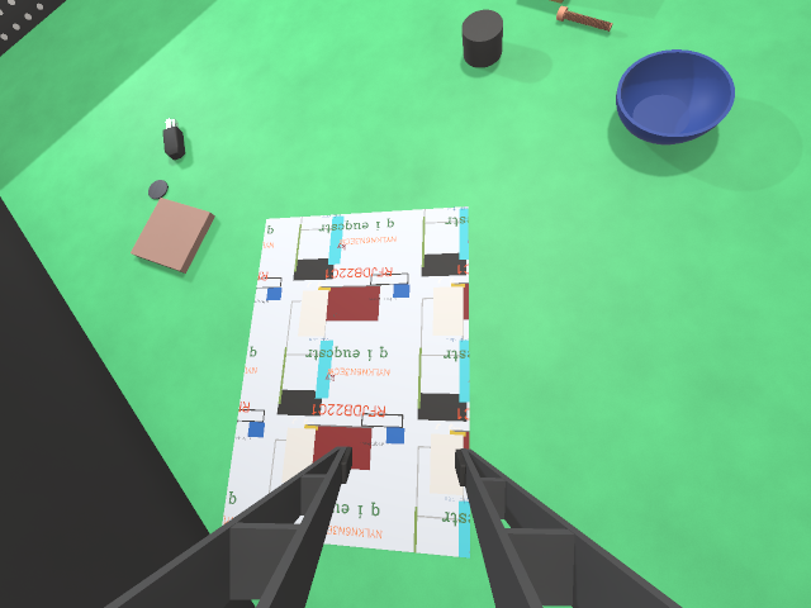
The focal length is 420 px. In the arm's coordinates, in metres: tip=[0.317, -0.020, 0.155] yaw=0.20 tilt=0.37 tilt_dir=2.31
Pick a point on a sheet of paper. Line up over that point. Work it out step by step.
Sheet of paper: at (363, 374)
Spot straight below the gripper: (452, 440)
Offset right in the picture ≈ -0.079 m
Offset up in the picture ≈ 0.055 m
Picture right, in the arm's axes = (cos(yaw), sin(yaw)) = (cos(0.20), sin(0.20)) = (0.980, 0.199)
Picture up, in the arm's axes = (-sin(yaw), cos(yaw)) = (-0.199, 0.980)
Move = offset right * picture right + offset up * picture up = -0.079 * (0.980, 0.199) + 0.055 * (-0.199, 0.980) = (-0.088, 0.038) m
New position = tip + move = (0.317, -0.020) + (-0.088, 0.038) = (0.229, 0.018) m
Distance to move = sqrt((-0.088)^2 + 0.038^2) = 0.096 m
Lined up already (within 0.02 m)? 0.096 >= 0.02, so no
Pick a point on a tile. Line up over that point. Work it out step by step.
Tile: at (172, 234)
Spot straight below the gripper: (452, 440)
Offset right in the picture ≈ -0.294 m
Offset up in the picture ≈ 0.201 m
Picture right, in the arm's axes = (cos(yaw), sin(yaw)) = (cos(0.20), sin(0.20)) = (0.980, 0.199)
Picture up, in the arm's axes = (-sin(yaw), cos(yaw)) = (-0.199, 0.980)
Move = offset right * picture right + offset up * picture up = -0.294 * (0.980, 0.199) + 0.201 * (-0.199, 0.980) = (-0.328, 0.138) m
New position = tip + move = (0.317, -0.020) + (-0.328, 0.138) = (-0.011, 0.118) m
Distance to move = sqrt((-0.328)^2 + 0.138^2) = 0.356 m
Lined up already (within 0.02 m)? 0.356 >= 0.02, so no
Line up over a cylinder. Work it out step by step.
Cylinder: at (482, 38)
Spot straight below the gripper: (452, 440)
Offset right in the picture ≈ 0.036 m
Offset up in the picture ≈ 0.380 m
Picture right, in the arm's axes = (cos(yaw), sin(yaw)) = (cos(0.20), sin(0.20)) = (0.980, 0.199)
Picture up, in the arm's axes = (-sin(yaw), cos(yaw)) = (-0.199, 0.980)
Move = offset right * picture right + offset up * picture up = 0.036 * (0.980, 0.199) + 0.380 * (-0.199, 0.980) = (-0.040, 0.380) m
New position = tip + move = (0.317, -0.020) + (-0.040, 0.380) = (0.277, 0.360) m
Distance to move = sqrt((-0.040)^2 + 0.380^2) = 0.382 m
Lined up already (within 0.02 m)? 0.382 >= 0.02, so no
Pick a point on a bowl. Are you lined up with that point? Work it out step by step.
Bowl: at (674, 96)
Spot straight below the gripper: (452, 440)
Offset right in the picture ≈ 0.209 m
Offset up in the picture ≈ 0.309 m
Picture right, in the arm's axes = (cos(yaw), sin(yaw)) = (cos(0.20), sin(0.20)) = (0.980, 0.199)
Picture up, in the arm's axes = (-sin(yaw), cos(yaw)) = (-0.199, 0.980)
Move = offset right * picture right + offset up * picture up = 0.209 * (0.980, 0.199) + 0.309 * (-0.199, 0.980) = (0.143, 0.344) m
New position = tip + move = (0.317, -0.020) + (0.143, 0.344) = (0.460, 0.324) m
Distance to move = sqrt(0.143^2 + 0.344^2) = 0.373 m
Lined up (within 0.02 m)? 0.373 >= 0.02, so no
